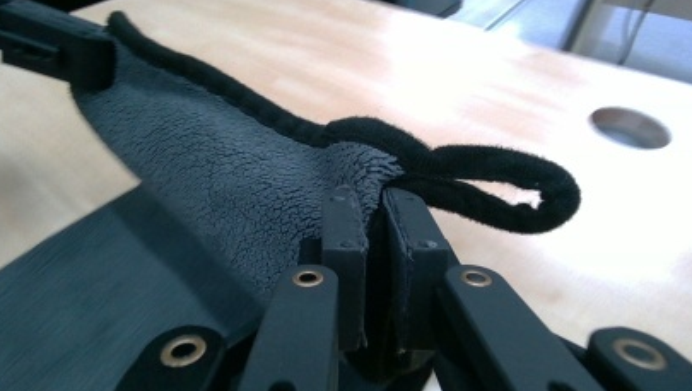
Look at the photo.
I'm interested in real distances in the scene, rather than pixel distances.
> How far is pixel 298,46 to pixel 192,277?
0.254 metres.
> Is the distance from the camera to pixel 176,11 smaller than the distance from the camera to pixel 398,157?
No.
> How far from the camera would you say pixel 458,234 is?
0.205 metres.
